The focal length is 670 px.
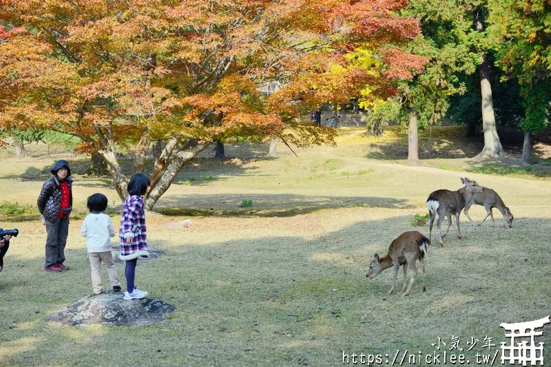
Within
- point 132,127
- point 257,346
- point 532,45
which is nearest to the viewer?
point 257,346

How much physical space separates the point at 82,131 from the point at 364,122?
4207 cm

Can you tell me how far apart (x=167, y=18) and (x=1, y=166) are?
88.5ft

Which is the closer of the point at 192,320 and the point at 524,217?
the point at 192,320

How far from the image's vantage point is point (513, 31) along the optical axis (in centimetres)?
2994

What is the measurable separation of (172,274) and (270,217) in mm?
10214

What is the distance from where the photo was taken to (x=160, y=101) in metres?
20.3

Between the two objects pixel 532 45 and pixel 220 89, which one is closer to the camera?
pixel 220 89

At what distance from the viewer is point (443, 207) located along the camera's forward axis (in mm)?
13461

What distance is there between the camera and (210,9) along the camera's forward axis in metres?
19.2

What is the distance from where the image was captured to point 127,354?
7.46 metres

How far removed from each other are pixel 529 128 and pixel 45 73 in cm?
2905

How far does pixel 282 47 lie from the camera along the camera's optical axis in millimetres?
19828

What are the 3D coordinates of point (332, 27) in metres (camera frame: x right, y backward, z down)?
(1.68, -19.80, -4.60)

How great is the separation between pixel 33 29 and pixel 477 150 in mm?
34876

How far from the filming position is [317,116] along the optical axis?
56.0 meters

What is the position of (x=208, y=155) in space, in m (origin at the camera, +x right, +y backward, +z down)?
(-4.88, -48.66, -2.00)

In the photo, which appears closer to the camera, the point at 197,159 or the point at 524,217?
the point at 524,217

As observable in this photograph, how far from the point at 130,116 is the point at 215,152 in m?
27.3

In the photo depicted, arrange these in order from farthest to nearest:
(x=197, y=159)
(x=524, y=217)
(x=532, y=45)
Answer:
(x=197, y=159)
(x=532, y=45)
(x=524, y=217)

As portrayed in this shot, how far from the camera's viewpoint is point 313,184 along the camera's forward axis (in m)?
34.0

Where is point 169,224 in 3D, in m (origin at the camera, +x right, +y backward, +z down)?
(-3.13, -19.84, 1.20)

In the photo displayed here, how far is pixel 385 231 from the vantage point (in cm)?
1588
